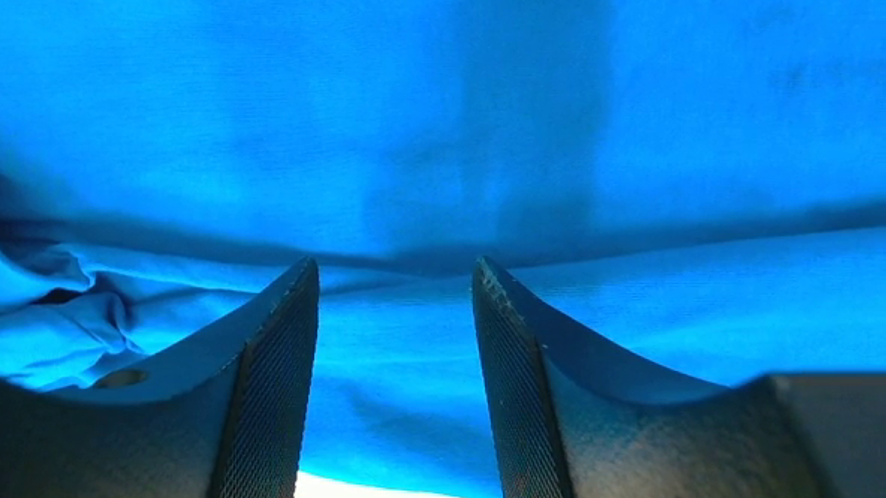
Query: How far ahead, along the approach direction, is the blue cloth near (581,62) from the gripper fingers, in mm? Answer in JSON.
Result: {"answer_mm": 29}
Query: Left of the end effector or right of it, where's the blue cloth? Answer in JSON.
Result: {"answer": "right"}
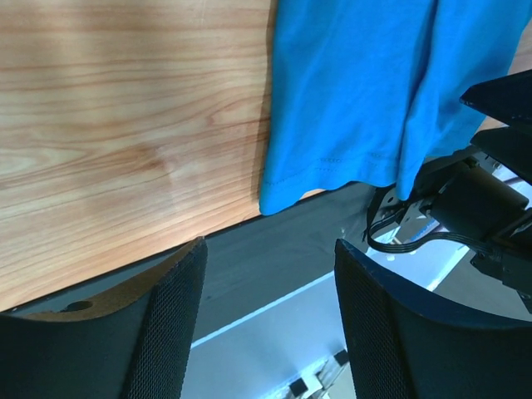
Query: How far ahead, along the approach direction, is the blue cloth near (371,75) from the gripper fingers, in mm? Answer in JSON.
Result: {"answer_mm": 70}
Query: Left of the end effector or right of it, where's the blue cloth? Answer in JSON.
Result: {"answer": "right"}
